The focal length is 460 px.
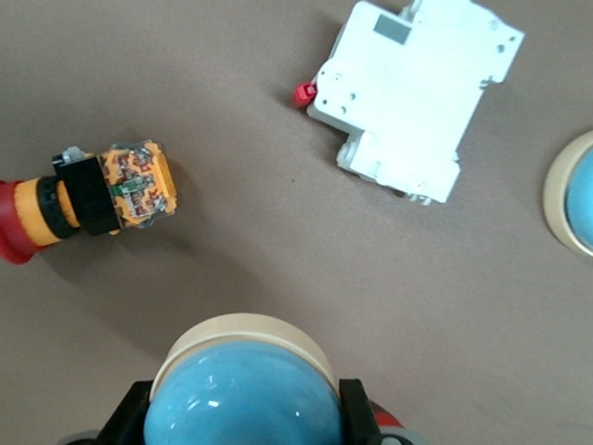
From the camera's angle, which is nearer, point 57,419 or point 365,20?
point 365,20

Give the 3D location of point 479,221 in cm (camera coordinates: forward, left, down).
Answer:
(23.1, -9.0, 0.0)

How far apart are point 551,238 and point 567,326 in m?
0.048

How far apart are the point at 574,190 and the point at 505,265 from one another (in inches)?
1.86

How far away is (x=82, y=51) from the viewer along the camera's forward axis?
20.5cm

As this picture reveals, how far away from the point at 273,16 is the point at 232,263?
0.116 meters

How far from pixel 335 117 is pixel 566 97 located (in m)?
0.121

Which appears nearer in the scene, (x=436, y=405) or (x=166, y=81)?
(x=166, y=81)

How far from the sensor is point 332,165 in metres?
0.221

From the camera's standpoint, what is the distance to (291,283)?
0.749ft

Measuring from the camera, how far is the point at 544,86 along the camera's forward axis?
223mm

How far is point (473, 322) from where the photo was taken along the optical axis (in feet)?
0.783

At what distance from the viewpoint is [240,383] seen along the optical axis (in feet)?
0.407

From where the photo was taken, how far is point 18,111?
8.15 inches

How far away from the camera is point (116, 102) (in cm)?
21.0

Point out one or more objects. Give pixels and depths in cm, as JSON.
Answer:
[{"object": "blue bell", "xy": [239, 408], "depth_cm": 12.1}]

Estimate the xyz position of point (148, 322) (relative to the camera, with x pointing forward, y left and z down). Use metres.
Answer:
(0.226, 0.074, 0.050)

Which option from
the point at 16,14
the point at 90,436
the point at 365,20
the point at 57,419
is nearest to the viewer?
the point at 90,436
